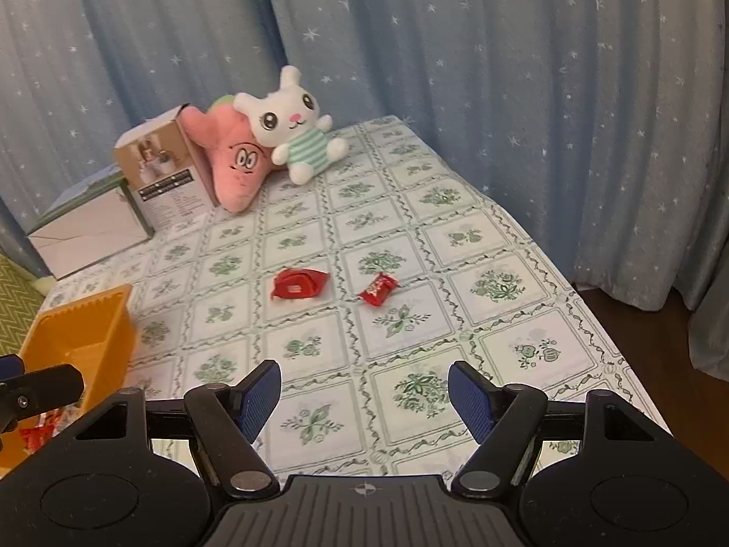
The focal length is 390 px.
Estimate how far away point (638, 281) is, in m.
1.046
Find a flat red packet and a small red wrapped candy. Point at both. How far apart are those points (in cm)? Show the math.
Flat red packet: at (296, 283), depth ≈ 43.2 cm
Small red wrapped candy: at (377, 291), depth ≈ 39.4 cm
Gap in the image plane ≈ 8.9 cm
Depth gap = 43.2 − 39.4 = 3.8 cm
Straight-line distance = √(gap in the image plane² + depth gap²) = √(8.9² + 3.8²) = 9.7 cm
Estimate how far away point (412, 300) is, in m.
0.396
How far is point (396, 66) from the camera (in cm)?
76.6
